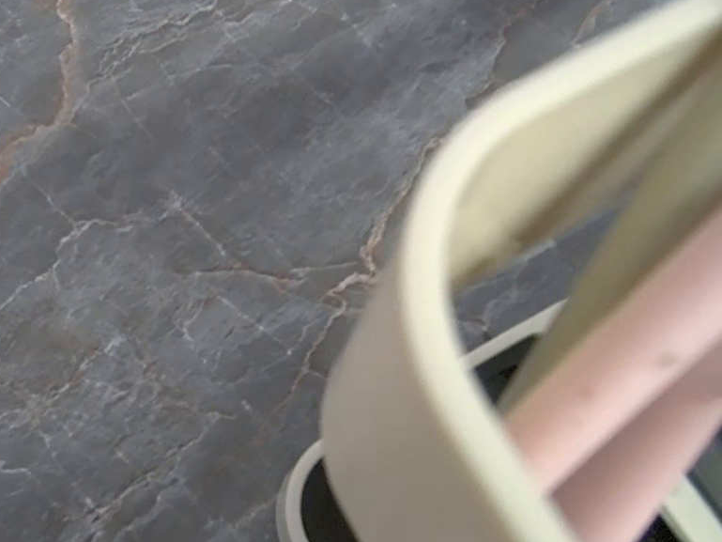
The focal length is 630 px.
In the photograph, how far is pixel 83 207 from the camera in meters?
0.16

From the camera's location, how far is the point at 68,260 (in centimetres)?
15.3

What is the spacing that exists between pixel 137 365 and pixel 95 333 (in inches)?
0.53

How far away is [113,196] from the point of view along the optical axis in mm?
163

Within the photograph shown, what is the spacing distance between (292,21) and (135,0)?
0.153 feet

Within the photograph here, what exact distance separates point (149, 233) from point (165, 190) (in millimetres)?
13

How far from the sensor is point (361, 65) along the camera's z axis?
0.637 ft

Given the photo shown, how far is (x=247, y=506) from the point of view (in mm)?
137

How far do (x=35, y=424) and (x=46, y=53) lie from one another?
0.10 meters

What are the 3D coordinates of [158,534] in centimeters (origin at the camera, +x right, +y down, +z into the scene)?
(-4.5, 5.5, 13.0)

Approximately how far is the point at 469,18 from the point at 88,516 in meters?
0.17

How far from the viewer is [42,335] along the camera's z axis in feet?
0.47

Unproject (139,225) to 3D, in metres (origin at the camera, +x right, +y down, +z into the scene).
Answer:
(-0.058, -0.011, 0.161)

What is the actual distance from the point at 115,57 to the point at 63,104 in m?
0.02

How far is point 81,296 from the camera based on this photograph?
150 mm

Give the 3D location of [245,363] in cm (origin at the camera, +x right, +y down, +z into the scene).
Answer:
(-2.8, 2.1, 15.1)

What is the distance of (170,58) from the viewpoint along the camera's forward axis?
18.4 centimetres

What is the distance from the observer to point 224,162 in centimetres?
17.3
